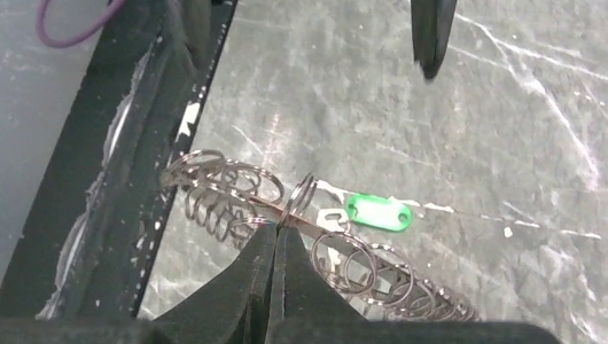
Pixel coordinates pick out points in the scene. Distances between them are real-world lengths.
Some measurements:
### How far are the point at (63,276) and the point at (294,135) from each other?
214 millimetres

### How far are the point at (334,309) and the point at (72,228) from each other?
369 millimetres

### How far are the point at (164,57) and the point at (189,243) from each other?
174 millimetres

